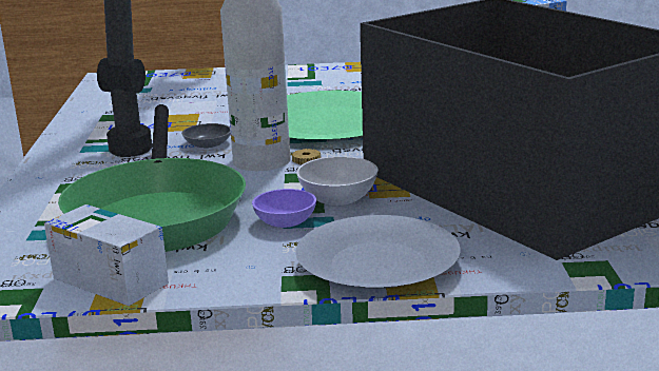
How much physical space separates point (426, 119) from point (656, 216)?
1.049 feet

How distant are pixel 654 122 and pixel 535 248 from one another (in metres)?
0.210

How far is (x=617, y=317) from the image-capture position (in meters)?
2.718

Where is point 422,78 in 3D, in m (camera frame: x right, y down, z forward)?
(0.121, -0.139, 1.239)

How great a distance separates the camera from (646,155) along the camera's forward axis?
45.52 inches

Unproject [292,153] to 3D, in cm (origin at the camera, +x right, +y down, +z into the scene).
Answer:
(-5.6, -4.9, 145.9)

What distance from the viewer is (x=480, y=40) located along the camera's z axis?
1457 mm

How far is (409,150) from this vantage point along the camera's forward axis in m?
1.299

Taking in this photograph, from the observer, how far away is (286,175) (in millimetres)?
1400

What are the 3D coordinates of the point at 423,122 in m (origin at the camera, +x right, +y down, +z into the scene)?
(0.124, -0.083, 1.259)

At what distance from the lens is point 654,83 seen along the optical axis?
1.122 meters

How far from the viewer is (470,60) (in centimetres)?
115.4

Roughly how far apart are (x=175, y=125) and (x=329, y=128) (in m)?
0.268

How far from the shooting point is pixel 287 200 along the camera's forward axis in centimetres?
127.1

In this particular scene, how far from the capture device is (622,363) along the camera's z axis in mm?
2500
